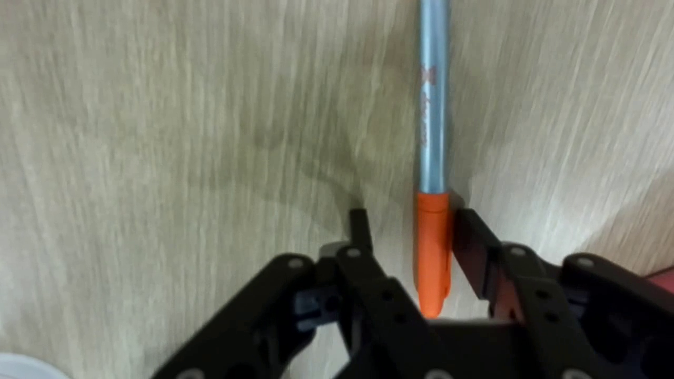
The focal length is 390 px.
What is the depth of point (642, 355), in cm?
10.0
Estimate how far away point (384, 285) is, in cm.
10.1
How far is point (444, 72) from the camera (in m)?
0.134
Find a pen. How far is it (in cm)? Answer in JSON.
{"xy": [434, 221], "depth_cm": 15.5}
